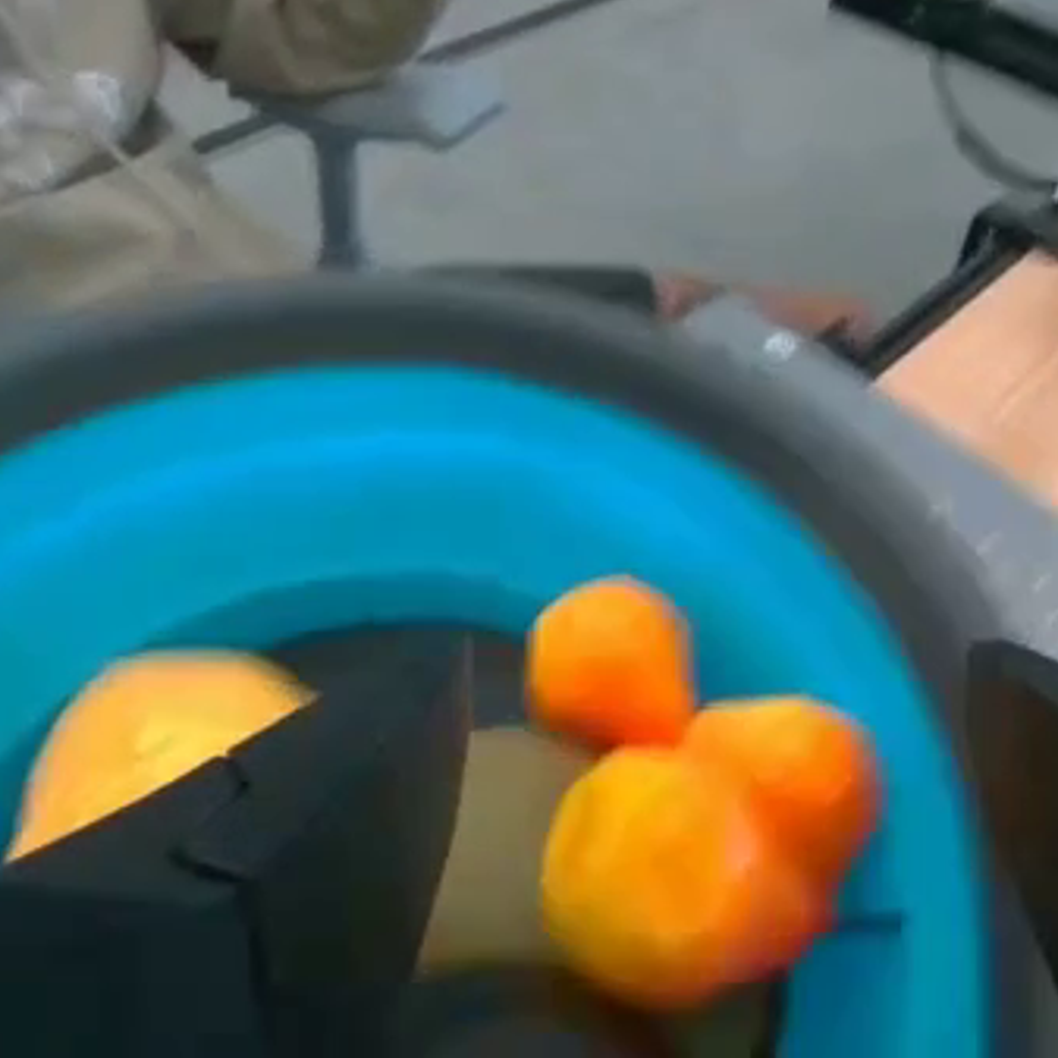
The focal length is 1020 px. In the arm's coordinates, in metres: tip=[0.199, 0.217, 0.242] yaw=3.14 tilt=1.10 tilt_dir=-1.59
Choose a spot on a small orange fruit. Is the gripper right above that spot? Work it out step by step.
Small orange fruit: at (786, 745)
Spot straight below the gripper: (709, 839)
Gap right in the image ≈ 0.013 m
Gap up in the image ≈ 0.015 m
Image right, in the arm's axes = (cos(yaw), sin(yaw)) = (cos(3.14), sin(3.14)) = (-1.000, 0.002)
Image up, in the arm's axes = (-sin(yaw), cos(yaw)) = (-0.002, -1.000)
Move = gap right × image right + gap up × image up = 0.013 × (-1.000, 0.002) + 0.015 × (-0.002, -1.000) = (-0.013, -0.015) m
Target = tip + move = (0.199, 0.217) + (-0.013, -0.015) = (0.186, 0.202) m
Distance to move = √((-0.013)² + (-0.015)²) = 0.01985 m
Lined up (within 0.02 m)? 0.01985 < 0.02, so yes
